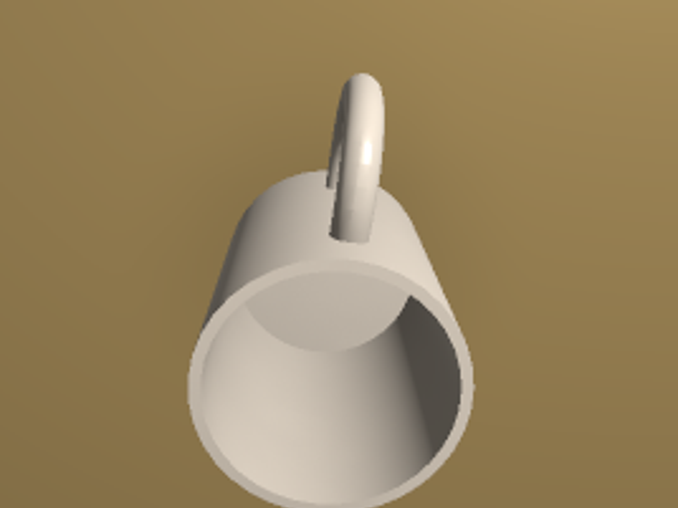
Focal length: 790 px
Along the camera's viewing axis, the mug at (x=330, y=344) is 289 mm out.
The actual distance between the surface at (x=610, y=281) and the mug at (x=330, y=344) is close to 106 mm.
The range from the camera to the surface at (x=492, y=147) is 274 mm.
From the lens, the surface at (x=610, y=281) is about 289 mm away.
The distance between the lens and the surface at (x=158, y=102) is 266 mm.
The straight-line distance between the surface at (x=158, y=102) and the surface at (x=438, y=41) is 94 mm.
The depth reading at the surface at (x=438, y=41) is 263 mm.
